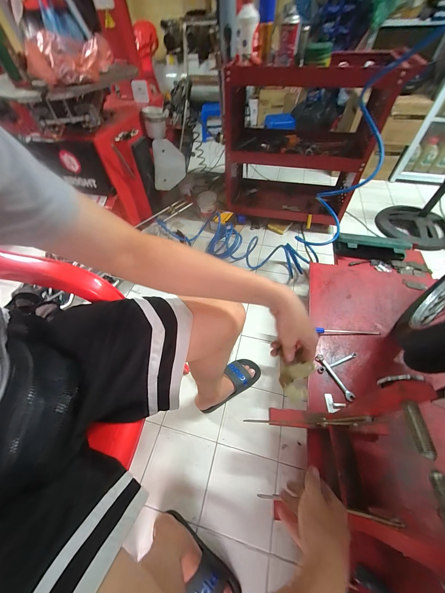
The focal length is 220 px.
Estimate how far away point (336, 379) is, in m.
0.646
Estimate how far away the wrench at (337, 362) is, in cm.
67.5
